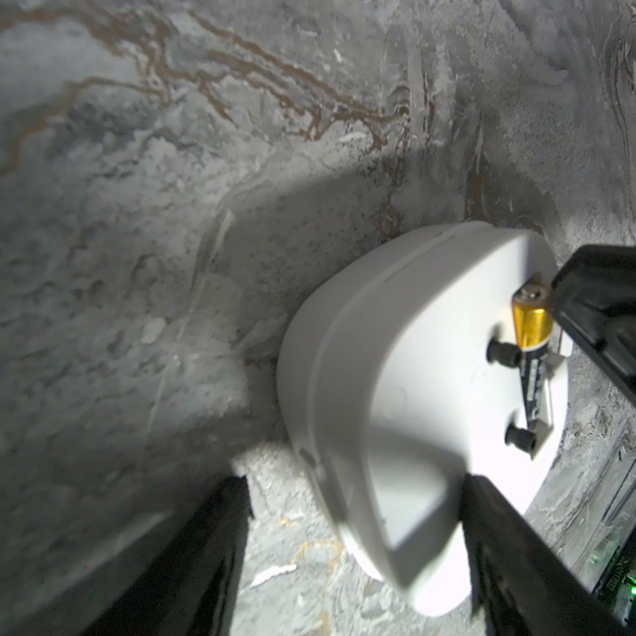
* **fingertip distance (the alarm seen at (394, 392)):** 4 centimetres.
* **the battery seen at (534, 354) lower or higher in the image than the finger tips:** Higher.
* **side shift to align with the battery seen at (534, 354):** 5 centimetres to the right.
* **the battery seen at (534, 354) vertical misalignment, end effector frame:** 3 centimetres up.
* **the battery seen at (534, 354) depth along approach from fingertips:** 2 centimetres.
